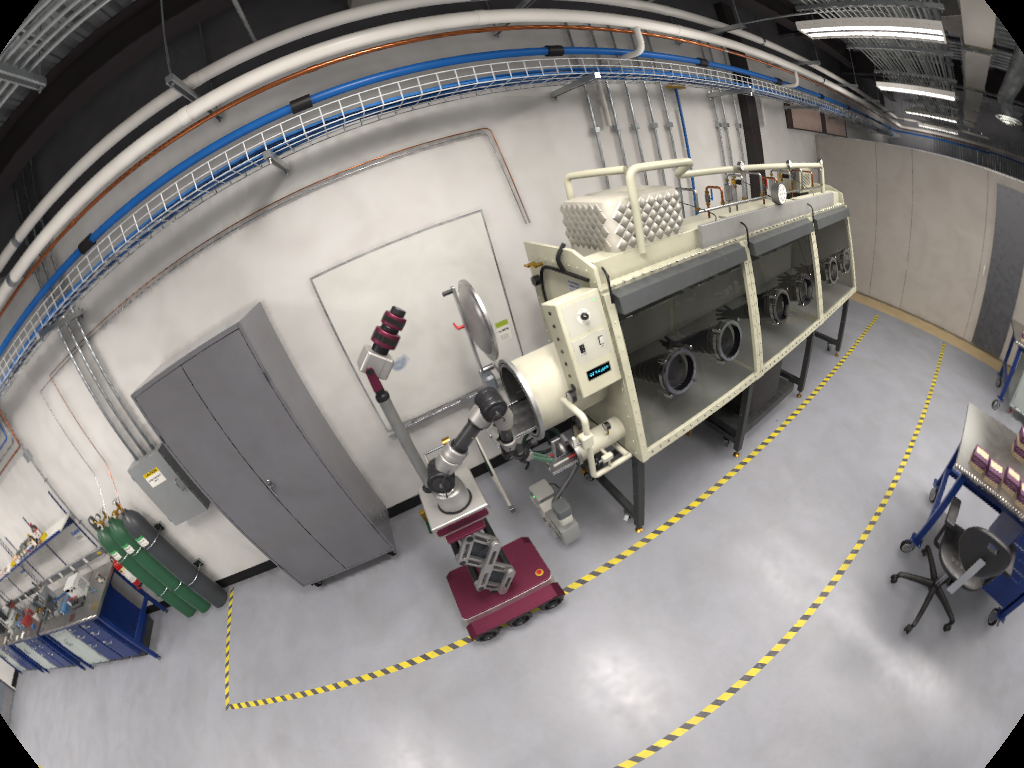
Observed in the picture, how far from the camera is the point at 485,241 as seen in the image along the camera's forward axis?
2.34m

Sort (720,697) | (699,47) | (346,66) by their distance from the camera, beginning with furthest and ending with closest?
1. (699,47)
2. (346,66)
3. (720,697)

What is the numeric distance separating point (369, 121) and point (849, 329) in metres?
5.57

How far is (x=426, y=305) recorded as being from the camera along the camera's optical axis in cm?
236.8

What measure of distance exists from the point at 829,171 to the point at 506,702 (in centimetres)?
726.2

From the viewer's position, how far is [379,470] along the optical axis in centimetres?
276.3

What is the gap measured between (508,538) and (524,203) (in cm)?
242.2

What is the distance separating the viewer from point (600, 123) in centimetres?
226.1

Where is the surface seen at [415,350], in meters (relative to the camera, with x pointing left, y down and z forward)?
(0.666, -0.231, 2.469)

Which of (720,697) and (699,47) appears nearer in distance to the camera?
(720,697)

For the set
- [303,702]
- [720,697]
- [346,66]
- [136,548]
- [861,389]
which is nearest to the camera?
[720,697]

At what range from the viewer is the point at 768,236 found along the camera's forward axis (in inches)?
70.52

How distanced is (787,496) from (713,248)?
1.87 meters

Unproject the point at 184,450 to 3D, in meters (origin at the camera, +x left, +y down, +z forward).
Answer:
(1.956, 0.397, 1.551)

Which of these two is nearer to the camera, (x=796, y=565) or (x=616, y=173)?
(x=616, y=173)

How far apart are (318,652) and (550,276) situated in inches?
120.28

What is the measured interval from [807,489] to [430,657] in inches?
115.16

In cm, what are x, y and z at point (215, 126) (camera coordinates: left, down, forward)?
(177.3, -154.0, 128.6)

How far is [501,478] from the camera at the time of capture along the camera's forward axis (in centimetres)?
311.2

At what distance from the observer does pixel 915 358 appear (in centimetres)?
247.9

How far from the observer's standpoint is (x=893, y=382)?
7.895ft

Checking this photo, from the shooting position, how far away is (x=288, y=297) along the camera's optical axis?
197.0 cm

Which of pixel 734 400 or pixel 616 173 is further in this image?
pixel 734 400
